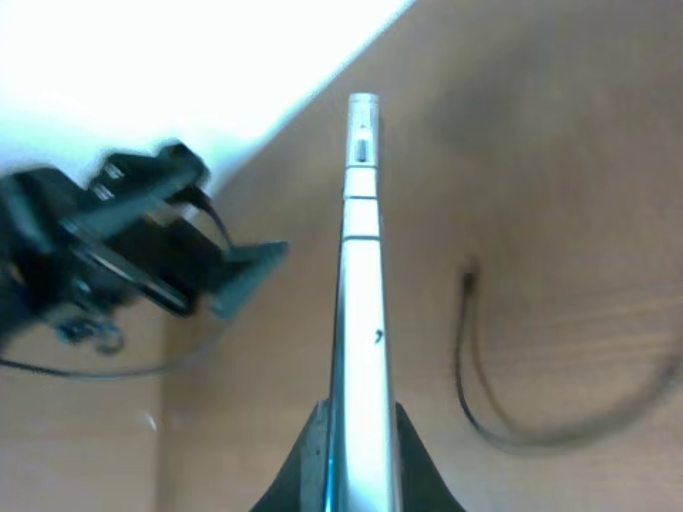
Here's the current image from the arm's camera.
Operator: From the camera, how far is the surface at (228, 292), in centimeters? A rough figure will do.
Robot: 37 centimeters.
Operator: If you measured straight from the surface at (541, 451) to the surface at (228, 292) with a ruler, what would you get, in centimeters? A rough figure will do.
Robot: 26 centimeters.
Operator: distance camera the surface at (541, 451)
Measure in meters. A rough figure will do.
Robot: 0.32 meters.
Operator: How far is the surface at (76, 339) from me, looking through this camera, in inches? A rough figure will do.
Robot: 16 inches.
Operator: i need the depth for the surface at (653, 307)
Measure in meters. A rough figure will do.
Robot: 0.27 meters.
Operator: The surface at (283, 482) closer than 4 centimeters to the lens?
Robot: No.
